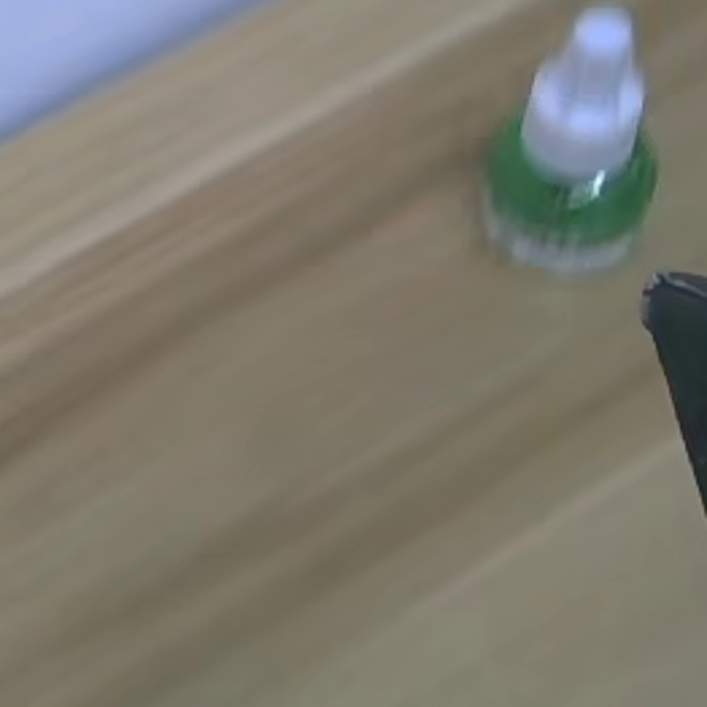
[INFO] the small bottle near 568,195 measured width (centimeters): 3.9
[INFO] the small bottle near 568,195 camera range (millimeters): 275
